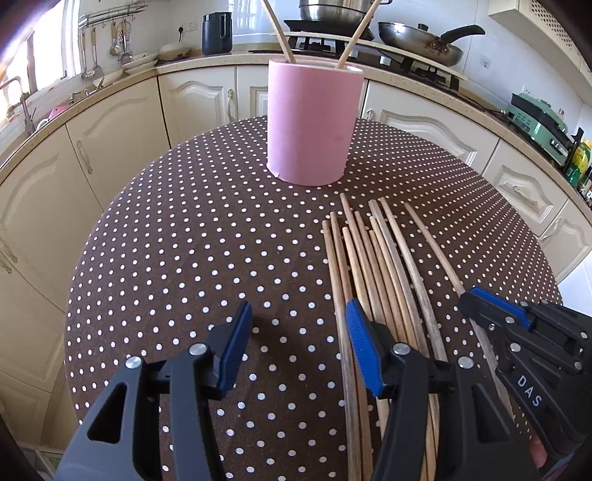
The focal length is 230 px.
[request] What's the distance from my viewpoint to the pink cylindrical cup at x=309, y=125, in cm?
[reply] approx. 16.4 centimeters
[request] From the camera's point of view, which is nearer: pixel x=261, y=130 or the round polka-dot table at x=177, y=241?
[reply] the round polka-dot table at x=177, y=241
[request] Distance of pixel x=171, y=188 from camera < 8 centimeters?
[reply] nope
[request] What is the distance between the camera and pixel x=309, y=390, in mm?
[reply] approx. 105 millimeters
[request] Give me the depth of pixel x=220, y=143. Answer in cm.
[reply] approx. 25.8 centimeters
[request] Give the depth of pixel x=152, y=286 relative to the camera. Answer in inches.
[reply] approx. 5.2 inches
